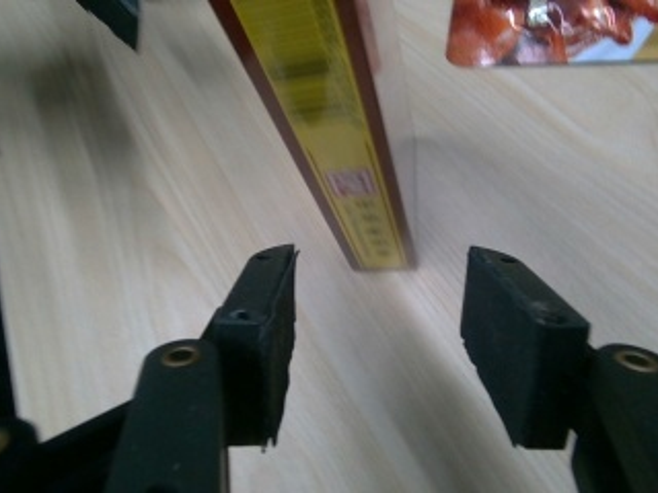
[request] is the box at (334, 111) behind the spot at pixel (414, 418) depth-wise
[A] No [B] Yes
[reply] A
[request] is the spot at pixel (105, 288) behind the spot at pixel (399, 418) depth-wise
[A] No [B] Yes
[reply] B
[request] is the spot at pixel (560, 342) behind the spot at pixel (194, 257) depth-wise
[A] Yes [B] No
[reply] B
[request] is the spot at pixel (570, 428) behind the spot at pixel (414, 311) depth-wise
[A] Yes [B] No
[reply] B
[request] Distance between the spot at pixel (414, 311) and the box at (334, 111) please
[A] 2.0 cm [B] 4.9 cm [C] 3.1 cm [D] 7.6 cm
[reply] D
